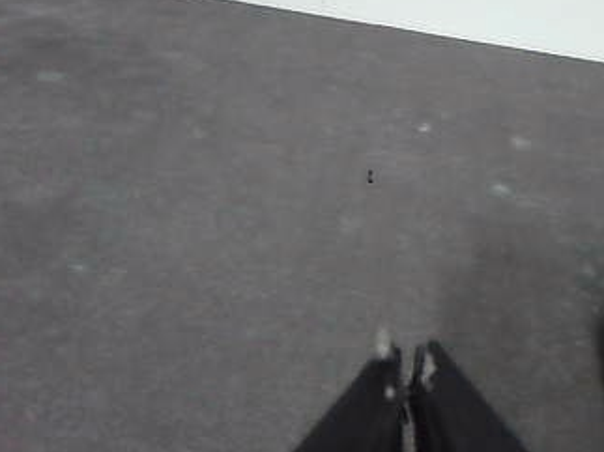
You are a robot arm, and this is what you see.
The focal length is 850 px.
Input: the spot at (184, 167) or the spot at (221, 391) nearer to camera
Output: The spot at (221, 391) is nearer the lens.
Input: how far between the spot at (221, 391) and the spot at (148, 126)
Roughly is fine.
Output: It comes to 22 cm.
Input: Check whether the spot at (129, 176) lies at a greater depth than the spot at (305, 12). Write 1 for yes and 0 for no.
Output: 0
Input: Depth reading at the spot at (148, 126)? Roughly is fine.
Output: Depth: 50 cm.
Input: Estimate depth: the spot at (287, 320). Roughly is fine.
Output: It's roughly 36 cm from the lens.
Input: In this picture, how far from the camera is the spot at (567, 49)? Roughly is fine.
Output: That's 69 cm.
